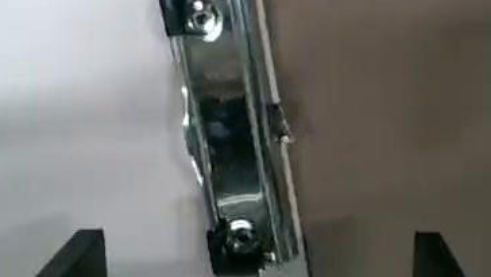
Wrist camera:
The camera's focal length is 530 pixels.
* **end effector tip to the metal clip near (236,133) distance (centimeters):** 3.3
